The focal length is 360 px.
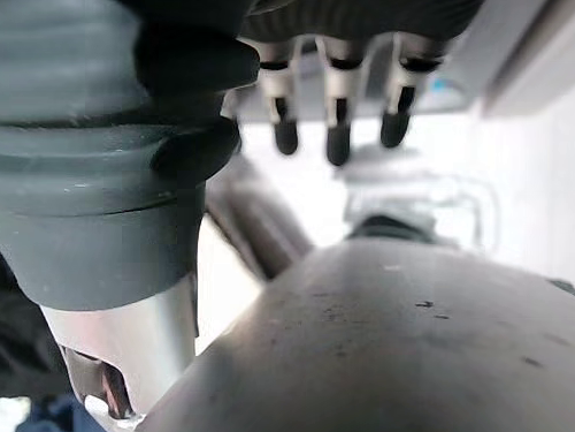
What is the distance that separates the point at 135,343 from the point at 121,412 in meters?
0.03

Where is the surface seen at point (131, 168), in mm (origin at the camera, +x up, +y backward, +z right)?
(8, -60, -25)

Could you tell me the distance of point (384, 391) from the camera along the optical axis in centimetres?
9.4

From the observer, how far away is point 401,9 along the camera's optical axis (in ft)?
0.32

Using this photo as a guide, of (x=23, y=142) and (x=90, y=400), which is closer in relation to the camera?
(x=23, y=142)

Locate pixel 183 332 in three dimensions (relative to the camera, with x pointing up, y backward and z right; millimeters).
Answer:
(-29, -90, -26)

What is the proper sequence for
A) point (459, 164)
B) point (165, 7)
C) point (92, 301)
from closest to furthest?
point (165, 7) → point (92, 301) → point (459, 164)

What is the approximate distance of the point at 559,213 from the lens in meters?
0.60

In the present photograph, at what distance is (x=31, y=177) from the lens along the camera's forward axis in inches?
2.23

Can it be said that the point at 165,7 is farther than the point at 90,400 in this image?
No

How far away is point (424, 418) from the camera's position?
0.271 ft

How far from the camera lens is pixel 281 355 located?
11.8 cm

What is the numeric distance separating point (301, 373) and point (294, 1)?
0.10 m

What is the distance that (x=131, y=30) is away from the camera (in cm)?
5.0

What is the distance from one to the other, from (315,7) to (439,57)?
60 millimetres

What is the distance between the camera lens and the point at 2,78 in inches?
1.96

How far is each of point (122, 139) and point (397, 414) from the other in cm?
8.3

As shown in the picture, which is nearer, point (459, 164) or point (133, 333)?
point (133, 333)

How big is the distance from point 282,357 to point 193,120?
0.08m

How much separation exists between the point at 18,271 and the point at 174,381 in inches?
1.85

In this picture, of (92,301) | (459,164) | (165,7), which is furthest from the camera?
(459,164)

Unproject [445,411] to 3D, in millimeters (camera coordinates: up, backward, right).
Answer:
(-48, -85, 39)

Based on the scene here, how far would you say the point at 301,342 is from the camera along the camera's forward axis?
0.13m
